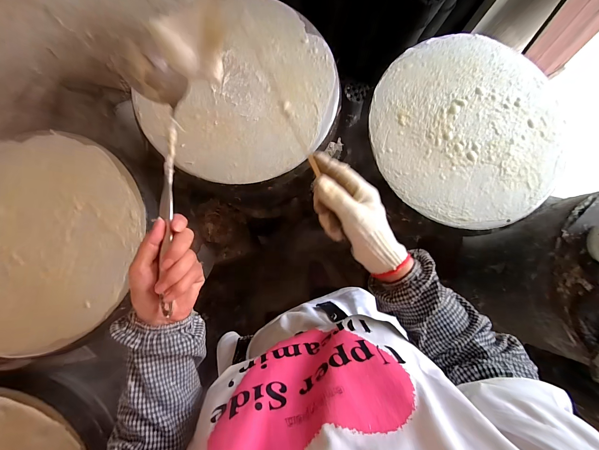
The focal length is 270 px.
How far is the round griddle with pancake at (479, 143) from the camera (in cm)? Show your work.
Edges: (368, 131), (567, 131)
Physical span ≈ 38.8 cm
Span in pixels = 567 - 368 = 199 px
Distance = focal length × physical span / span in pixels = 270 × 38.8 / 199 = 52.6 cm
